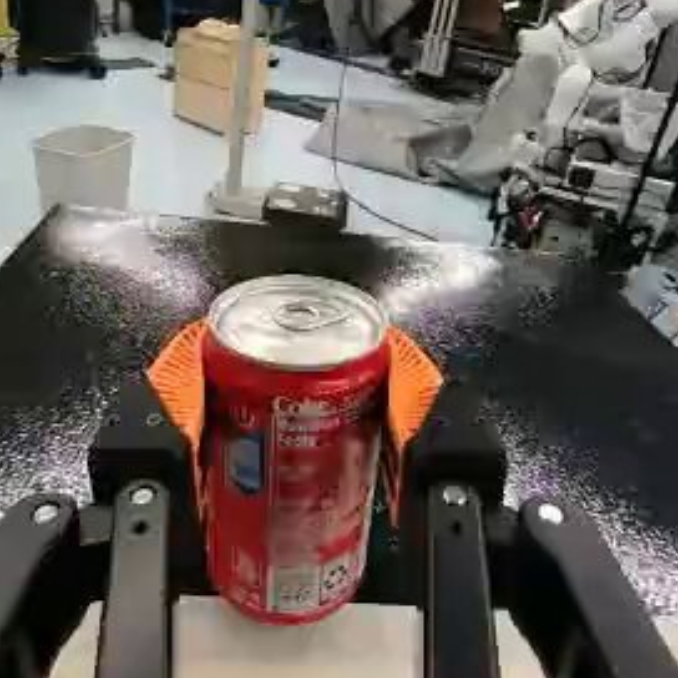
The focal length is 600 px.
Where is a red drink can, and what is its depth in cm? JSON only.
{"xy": [295, 489], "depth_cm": 18.1}
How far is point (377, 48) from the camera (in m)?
7.736
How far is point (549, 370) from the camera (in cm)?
37.7
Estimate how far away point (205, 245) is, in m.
0.479
